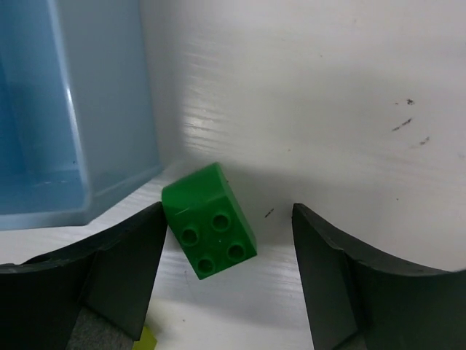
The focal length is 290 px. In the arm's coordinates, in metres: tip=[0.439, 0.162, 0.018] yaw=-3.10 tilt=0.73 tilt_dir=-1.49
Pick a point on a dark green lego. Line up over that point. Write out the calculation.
Dark green lego: at (206, 219)
Going straight down, the gripper lands at: (228, 209)
Offset right in the picture: about -0.007 m
Offset up in the picture: about 0.002 m
Picture right, in the arm's axes = (cos(yaw), sin(yaw)) = (cos(-3.10), sin(-3.10)) = (-0.999, -0.042)
Picture up, in the arm's axes = (-sin(yaw), cos(yaw)) = (0.042, -0.999)
Move = offset right * picture right + offset up * picture up = -0.007 * (-0.999, -0.042) + 0.002 * (0.042, -0.999) = (0.007, -0.002) m
Goal = tip + move = (0.439, 0.162) + (0.007, -0.002) = (0.446, 0.160) m
Length of the move = sqrt(0.007^2 + (-0.002)^2) = 0.007 m
Lined up to begin with (within 0.02 m)? 0.007 < 0.02, so yes
